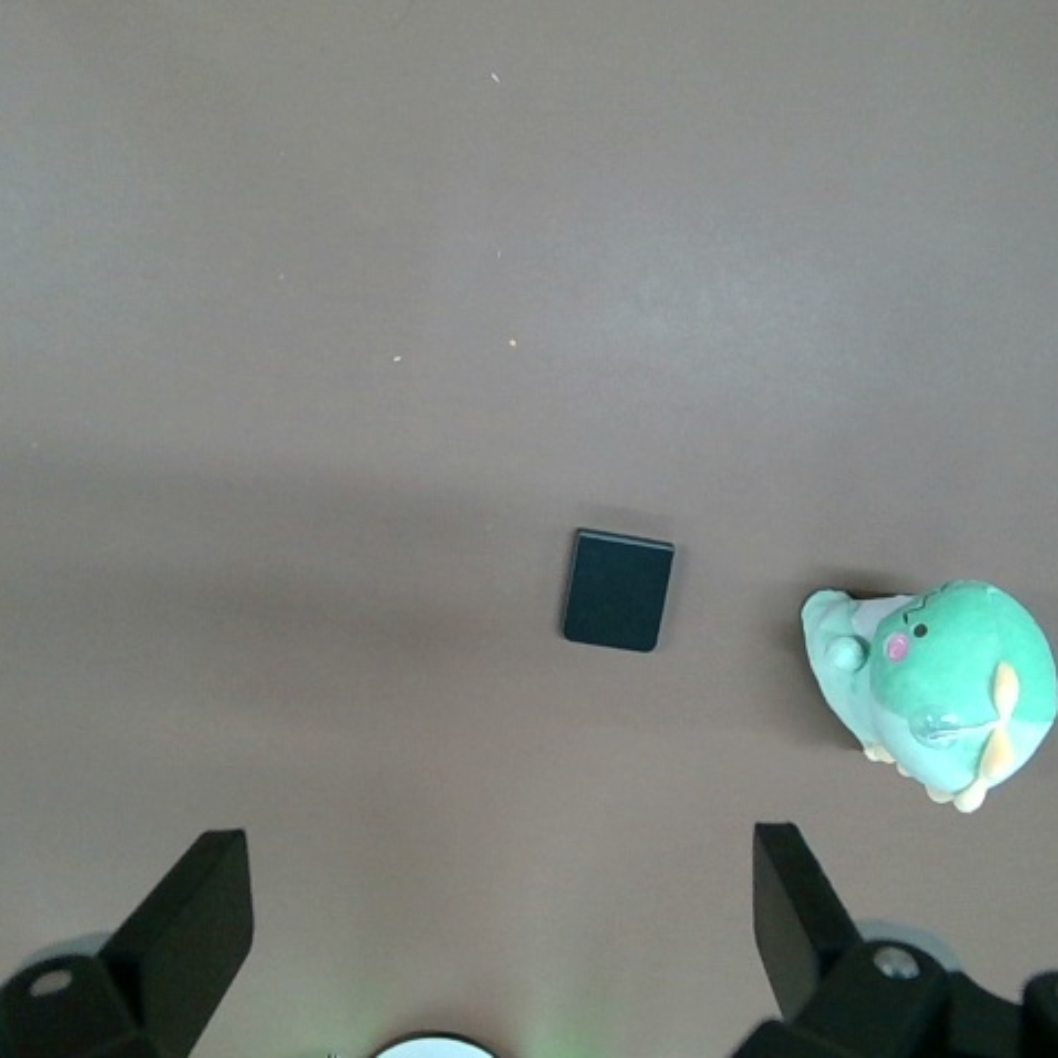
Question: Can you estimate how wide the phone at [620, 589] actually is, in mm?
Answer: Around 73 millimetres, I'd say.

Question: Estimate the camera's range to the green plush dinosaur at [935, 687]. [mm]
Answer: About 481 millimetres from the camera.

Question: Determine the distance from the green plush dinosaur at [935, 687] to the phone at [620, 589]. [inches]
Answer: It comes to 9.0 inches.

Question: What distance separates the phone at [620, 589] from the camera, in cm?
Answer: Its depth is about 63.2 centimetres.

